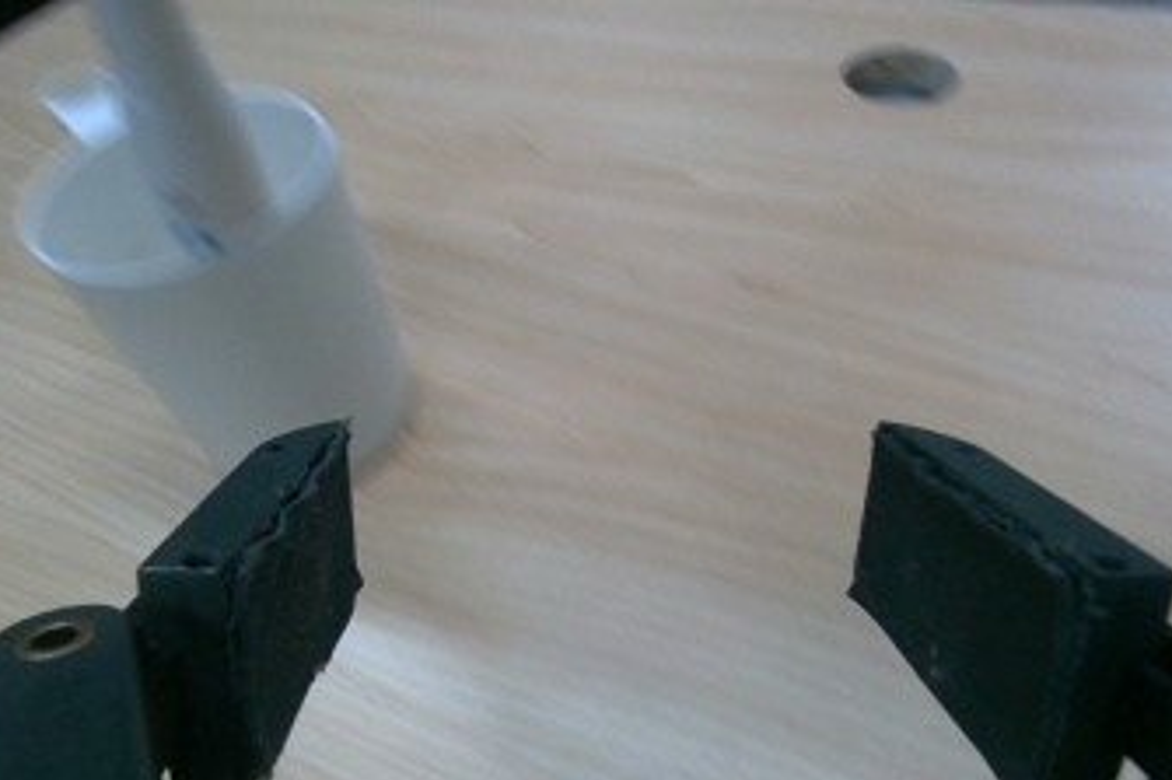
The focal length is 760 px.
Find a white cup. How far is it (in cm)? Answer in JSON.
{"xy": [257, 337], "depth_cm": 18.6}
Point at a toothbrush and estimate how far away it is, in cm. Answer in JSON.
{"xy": [190, 131], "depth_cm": 16.1}
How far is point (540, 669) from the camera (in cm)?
19.8
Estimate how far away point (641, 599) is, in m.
0.207
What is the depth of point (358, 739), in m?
0.193
